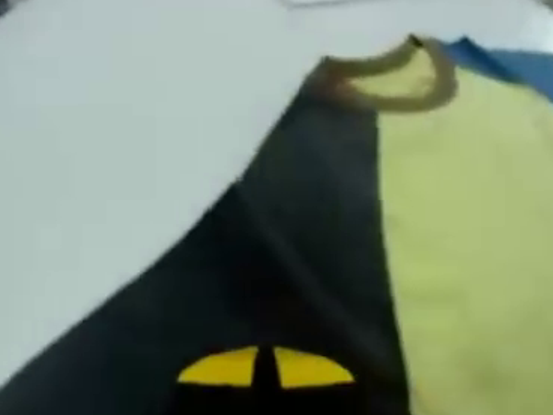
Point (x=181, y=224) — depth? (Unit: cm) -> 15.7 centimetres from the camera.
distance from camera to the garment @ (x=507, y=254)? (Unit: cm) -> Roughly 14.1 centimetres from the viewpoint.
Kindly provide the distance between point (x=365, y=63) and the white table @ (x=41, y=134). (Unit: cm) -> Straight line: 26.1 centimetres.
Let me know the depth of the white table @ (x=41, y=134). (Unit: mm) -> It's about 199 millimetres away.
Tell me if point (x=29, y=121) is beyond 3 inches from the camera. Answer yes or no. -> yes
